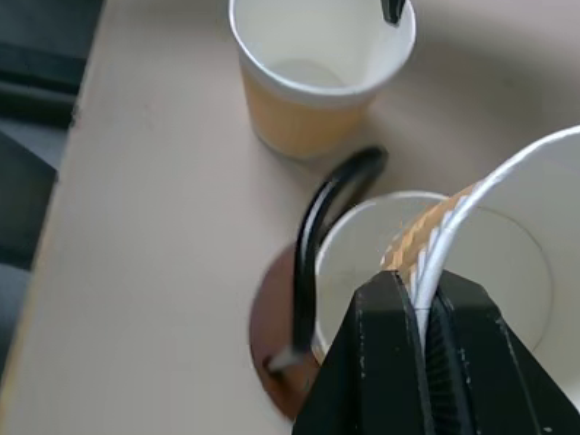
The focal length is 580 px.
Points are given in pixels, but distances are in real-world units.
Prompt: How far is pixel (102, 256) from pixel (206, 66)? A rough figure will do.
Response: Around 12 cm.

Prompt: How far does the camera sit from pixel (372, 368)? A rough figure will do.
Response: Around 6 cm.

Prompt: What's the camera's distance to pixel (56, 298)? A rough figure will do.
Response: Around 28 cm.

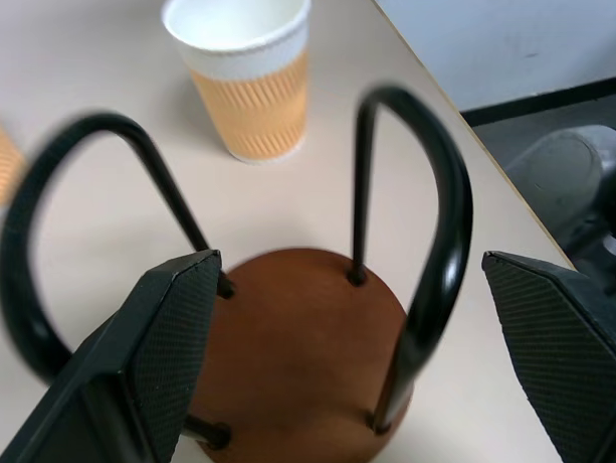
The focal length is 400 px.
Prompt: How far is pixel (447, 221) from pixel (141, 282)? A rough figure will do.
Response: Around 6 cm.

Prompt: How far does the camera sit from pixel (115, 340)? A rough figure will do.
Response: Around 6 cm.

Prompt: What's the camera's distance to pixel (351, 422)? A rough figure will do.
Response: Around 16 cm.

